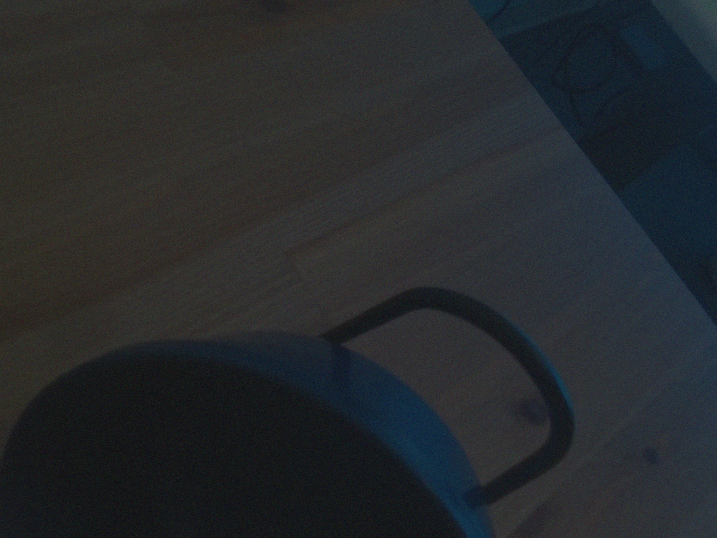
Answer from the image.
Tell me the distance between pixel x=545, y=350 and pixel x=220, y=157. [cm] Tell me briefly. The distance of pixel x=545, y=350 from pixel x=220, y=157 is about 16.5 centimetres.
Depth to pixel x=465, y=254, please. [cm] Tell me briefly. In this image, the depth of pixel x=465, y=254 is roughly 31.5 centimetres.
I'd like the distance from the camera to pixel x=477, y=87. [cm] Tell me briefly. Looking through the camera, pixel x=477, y=87 is about 36.5 centimetres away.
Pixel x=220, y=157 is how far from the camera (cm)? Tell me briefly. Pixel x=220, y=157 has a depth from the camera of 29.0 centimetres.
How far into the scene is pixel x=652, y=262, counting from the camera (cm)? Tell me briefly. Relative to the camera, pixel x=652, y=262 sits at a depth of 35.5 centimetres.
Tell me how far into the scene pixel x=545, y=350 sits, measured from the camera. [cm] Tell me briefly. Relative to the camera, pixel x=545, y=350 sits at a depth of 30.7 centimetres.
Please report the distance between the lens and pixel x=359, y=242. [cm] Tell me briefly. Relative to the camera, pixel x=359, y=242 sits at a depth of 29.7 centimetres.
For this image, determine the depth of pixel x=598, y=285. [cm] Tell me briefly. Pixel x=598, y=285 sits 33.6 centimetres from the camera.
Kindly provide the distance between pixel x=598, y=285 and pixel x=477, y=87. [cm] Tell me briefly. The distance of pixel x=598, y=285 from pixel x=477, y=87 is about 12.0 centimetres.
